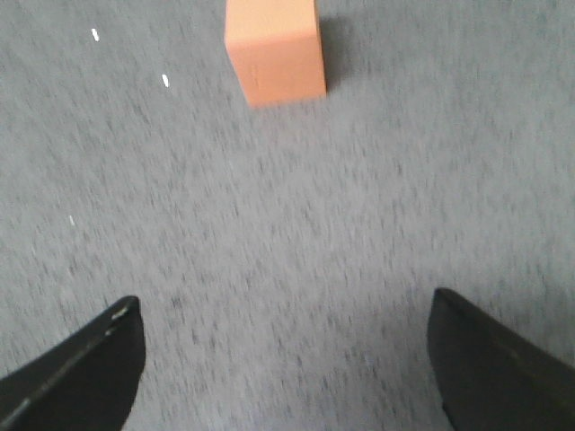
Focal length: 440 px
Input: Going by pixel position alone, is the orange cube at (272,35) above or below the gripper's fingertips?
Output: Above.
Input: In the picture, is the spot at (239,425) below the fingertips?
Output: Yes.
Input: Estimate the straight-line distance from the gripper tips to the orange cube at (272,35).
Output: 21.8 cm.
